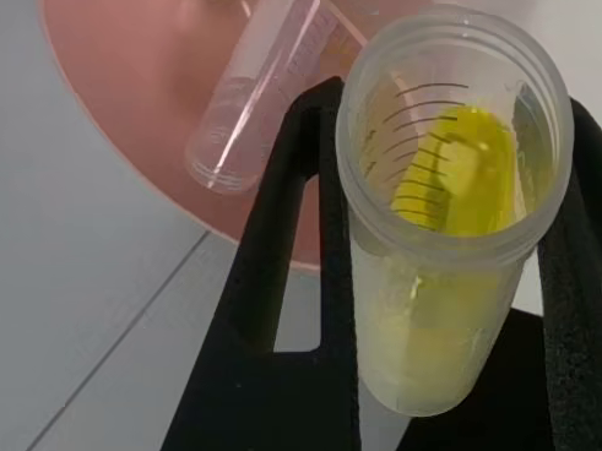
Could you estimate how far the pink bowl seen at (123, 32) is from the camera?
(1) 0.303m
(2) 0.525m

(1)

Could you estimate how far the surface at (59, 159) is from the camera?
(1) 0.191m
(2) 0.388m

(2)

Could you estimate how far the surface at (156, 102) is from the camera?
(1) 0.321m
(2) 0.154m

(1)

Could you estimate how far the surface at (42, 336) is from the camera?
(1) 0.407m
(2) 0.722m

(1)

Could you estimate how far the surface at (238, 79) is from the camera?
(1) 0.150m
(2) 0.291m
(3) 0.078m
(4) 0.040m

(2)

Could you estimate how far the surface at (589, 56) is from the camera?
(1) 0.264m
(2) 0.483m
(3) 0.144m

(1)

